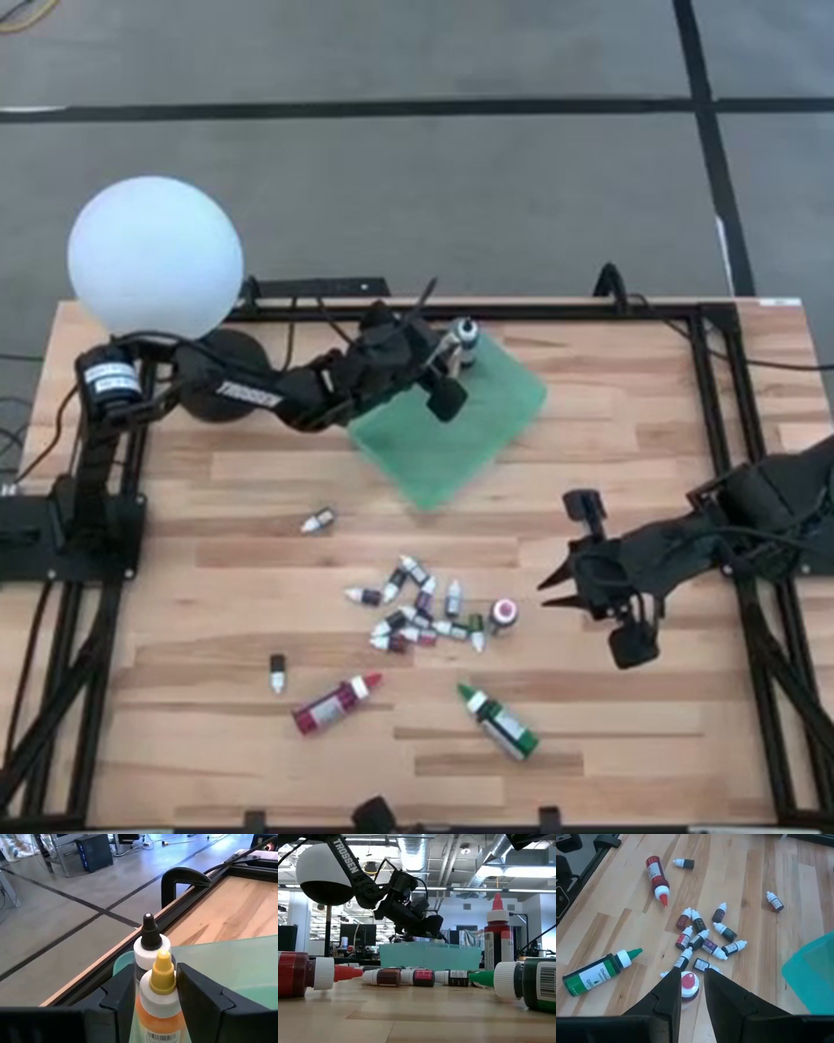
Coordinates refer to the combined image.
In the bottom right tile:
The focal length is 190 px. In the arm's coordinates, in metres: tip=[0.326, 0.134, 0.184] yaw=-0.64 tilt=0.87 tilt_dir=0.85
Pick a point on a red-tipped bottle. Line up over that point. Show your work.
Red-tipped bottle: at (688, 982)
Where the gripper would land: (667, 1020)
Offset right in the picture ≈ 0.015 m
Offset up in the picture ≈ 0.027 m
Picture right, in the arm's axes = (cos(yaw), sin(yaw)) = (cos(-0.64), sin(-0.64)) = (0.802, -0.597)
Picture up, in the arm's axes = (-sin(yaw), cos(yaw)) = (0.597, 0.802)
Move = offset right × picture right + offset up × picture up = 0.015 × (0.802, -0.597) + 0.027 × (0.597, 0.802) = (0.028, 0.013) m
Goal = tip + move = (0.326, 0.134) + (0.028, 0.013) = (0.354, 0.147) m
Distance to move = √(0.028² + 0.013²) = 0.031 m
Lined up before moving (within 0.02 m)? 0.031 ≥ 0.02, so no
